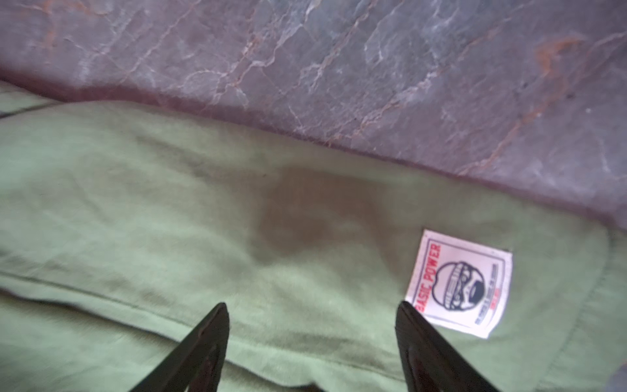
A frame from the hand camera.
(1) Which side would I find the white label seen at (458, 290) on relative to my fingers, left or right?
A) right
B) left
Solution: A
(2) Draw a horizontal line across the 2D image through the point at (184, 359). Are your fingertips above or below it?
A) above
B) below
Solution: A
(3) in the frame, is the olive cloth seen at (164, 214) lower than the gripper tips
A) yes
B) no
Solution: B
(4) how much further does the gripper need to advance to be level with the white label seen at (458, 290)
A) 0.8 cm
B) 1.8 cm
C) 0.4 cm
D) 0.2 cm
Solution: B
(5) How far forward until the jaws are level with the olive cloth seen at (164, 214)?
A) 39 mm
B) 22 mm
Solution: A
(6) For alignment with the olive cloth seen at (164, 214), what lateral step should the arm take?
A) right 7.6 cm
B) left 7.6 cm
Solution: B
